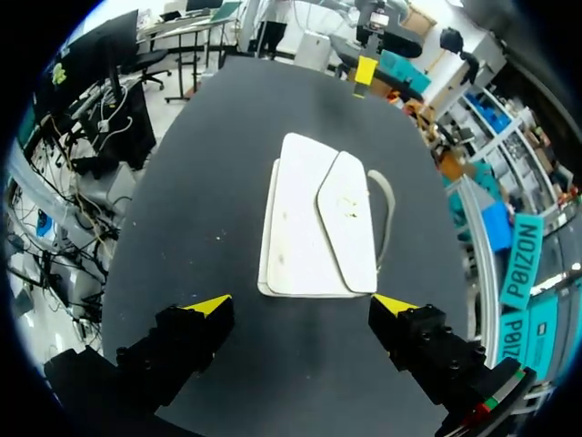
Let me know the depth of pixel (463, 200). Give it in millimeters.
650 millimeters or so.

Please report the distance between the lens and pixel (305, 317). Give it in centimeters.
About 21.3 centimeters.

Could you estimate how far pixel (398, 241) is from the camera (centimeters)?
Close to 30.5 centimeters.

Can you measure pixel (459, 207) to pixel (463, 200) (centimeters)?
It's about 121.5 centimeters.

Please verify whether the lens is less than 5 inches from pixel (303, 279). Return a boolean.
false

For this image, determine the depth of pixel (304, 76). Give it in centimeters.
Its depth is about 46.1 centimeters.

